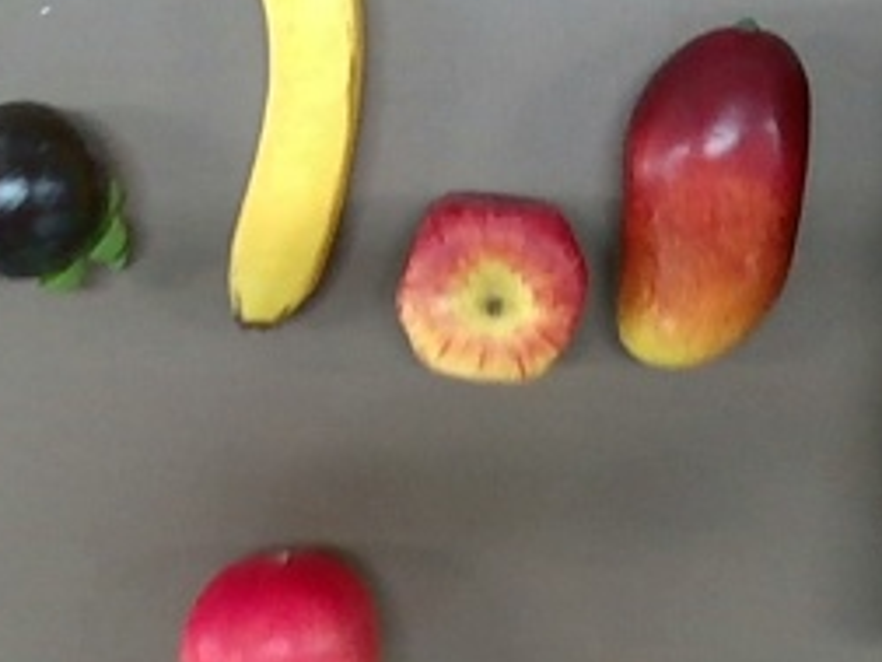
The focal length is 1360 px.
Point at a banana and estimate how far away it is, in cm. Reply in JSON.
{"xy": [281, 40], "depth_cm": 45.8}
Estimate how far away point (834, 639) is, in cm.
56.0
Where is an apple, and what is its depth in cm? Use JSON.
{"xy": [491, 285], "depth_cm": 45.8}
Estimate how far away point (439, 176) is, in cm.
50.7
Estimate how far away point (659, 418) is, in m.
0.534
